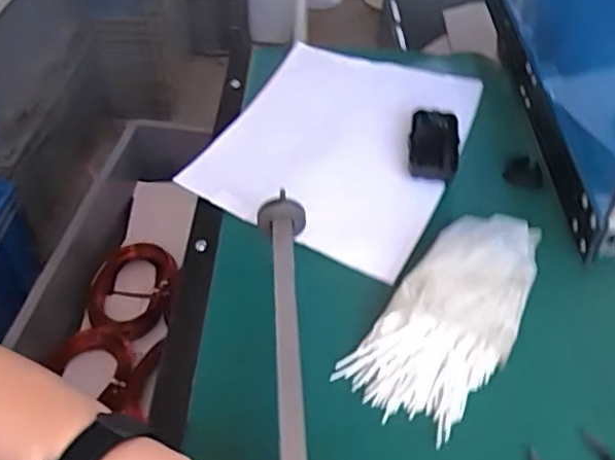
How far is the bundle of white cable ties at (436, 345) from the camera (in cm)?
51.9
